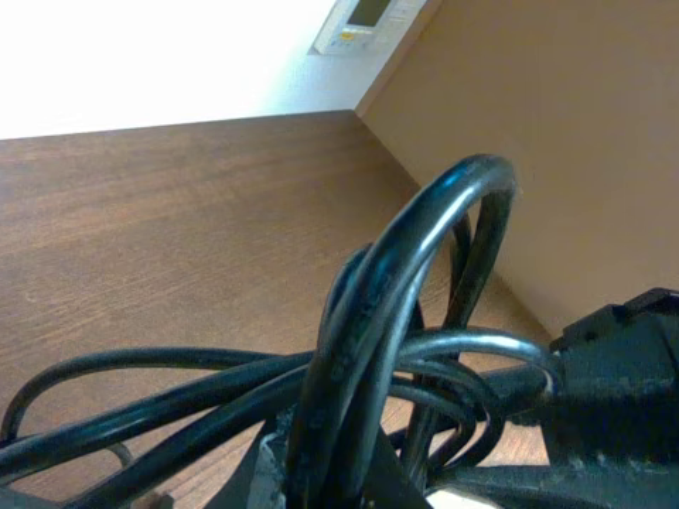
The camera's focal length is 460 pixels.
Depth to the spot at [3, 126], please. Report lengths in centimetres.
Approximately 48.7 cm
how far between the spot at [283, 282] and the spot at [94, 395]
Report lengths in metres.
Approximately 0.256 m
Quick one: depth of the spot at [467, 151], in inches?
Approximately 34.3 in
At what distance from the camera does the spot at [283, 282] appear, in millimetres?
Approximately 588 mm
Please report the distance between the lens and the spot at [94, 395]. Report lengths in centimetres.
Approximately 39.5 cm
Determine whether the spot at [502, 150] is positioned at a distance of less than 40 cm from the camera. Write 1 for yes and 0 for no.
0
